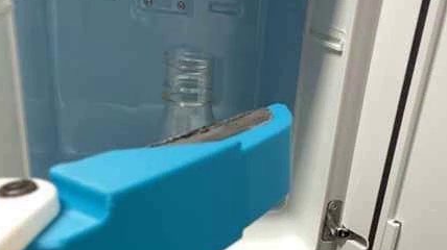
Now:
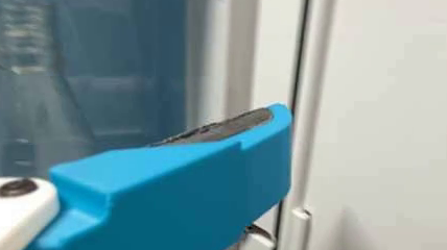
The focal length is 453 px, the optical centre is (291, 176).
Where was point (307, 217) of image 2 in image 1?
[398, 225]
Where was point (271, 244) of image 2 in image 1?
[365, 248]
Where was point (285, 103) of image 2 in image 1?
[387, 135]
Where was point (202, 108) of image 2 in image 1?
[309, 137]
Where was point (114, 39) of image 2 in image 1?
[227, 78]
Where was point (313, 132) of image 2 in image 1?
[409, 159]
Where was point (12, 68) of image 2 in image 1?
[179, 102]
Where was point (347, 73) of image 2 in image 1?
[441, 114]
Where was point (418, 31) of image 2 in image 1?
out of view
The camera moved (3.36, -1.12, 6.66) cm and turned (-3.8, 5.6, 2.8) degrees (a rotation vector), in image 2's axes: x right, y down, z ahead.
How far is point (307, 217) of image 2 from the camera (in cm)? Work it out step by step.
Same point in image 1: (398, 225)
Lens distortion: small
Without the rotation = (398, 225) rotated by (3.8, -5.6, -2.8) degrees = (353, 190)
Shift in x = 353 − 307 = 46 px
Pixels from centre = 353 − 291 = 62 px
Depth = (focal length × move right − pixels from centre × move ahead) / shift = (453 × 3.36 − 62 × 6.66) / 46 = (1522.08 − 412.92) / 46 = 1109.16 / 46 = 24.1 cm
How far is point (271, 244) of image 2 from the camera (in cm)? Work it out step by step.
Same point in image 1: (365, 248)
Lens distortion: small
Without the rotation = (365, 248) rotated by (3.8, -5.6, -2.8) degrees = (322, 214)
Shift in x = 322 − 271 = 51 px
Pixels from centre = 322 − 291 = 31 px
Depth = (focal length × move right − pixels from centre × move ahead) / shift = (453 × 3.36 − 31 × 6.66) / 51 = (1522.08 − 206.46) / 51 = 1315.62 / 51 = 25.8 cm
